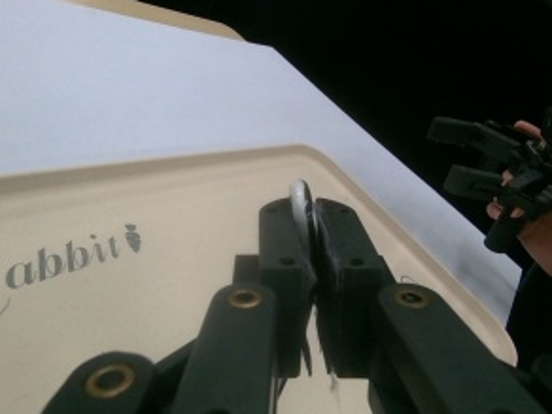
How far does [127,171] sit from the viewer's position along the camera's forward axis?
25.1 centimetres

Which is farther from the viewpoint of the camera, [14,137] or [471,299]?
[471,299]

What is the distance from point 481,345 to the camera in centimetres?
6.0

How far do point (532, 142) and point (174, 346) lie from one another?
36.4cm

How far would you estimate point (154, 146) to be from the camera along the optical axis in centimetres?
29.7

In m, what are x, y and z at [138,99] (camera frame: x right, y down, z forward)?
(-0.113, -0.088, 0.333)

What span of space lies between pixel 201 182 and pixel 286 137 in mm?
169

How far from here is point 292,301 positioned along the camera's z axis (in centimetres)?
8.0

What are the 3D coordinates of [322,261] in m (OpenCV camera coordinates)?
(0.010, 0.012, 0.091)

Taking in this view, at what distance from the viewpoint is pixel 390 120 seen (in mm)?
1172

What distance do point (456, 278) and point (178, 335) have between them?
27.8cm

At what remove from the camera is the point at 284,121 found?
1.532 feet

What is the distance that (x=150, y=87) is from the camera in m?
0.354

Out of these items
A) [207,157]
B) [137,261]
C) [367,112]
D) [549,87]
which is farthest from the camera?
[367,112]

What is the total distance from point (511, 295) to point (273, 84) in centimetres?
37.9

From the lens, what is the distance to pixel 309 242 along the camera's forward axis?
0.320 ft

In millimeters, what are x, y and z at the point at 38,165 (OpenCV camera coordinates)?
(-133, -23, 225)

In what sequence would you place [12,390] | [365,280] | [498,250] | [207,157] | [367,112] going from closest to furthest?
1. [365,280]
2. [12,390]
3. [207,157]
4. [498,250]
5. [367,112]

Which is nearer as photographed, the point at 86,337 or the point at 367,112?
the point at 86,337

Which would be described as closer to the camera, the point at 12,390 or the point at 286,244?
the point at 286,244

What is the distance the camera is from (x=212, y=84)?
434 millimetres

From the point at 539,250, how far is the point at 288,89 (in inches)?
13.70

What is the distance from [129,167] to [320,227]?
185mm
